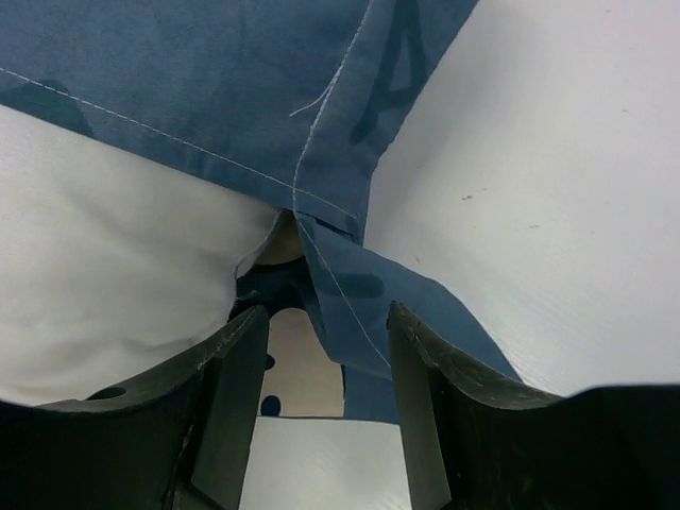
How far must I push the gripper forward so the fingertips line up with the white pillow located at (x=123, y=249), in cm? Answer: 1.0 centimeters
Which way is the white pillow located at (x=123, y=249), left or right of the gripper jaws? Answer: left
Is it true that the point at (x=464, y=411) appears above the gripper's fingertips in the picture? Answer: no
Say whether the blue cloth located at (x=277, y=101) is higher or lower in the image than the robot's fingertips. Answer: higher
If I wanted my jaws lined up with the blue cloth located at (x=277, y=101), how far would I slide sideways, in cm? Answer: left 1.7 centimeters
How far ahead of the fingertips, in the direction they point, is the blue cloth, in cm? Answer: 5.5 centimeters
